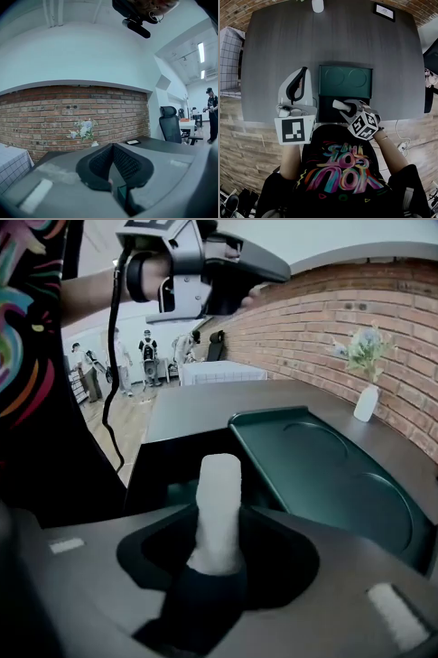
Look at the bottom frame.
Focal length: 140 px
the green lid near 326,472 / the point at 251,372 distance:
1.021 m
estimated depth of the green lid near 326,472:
0.110 m
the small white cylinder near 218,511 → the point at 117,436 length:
2.002 m
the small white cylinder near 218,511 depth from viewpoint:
0.096 m
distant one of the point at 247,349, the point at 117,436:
The point at 117,436
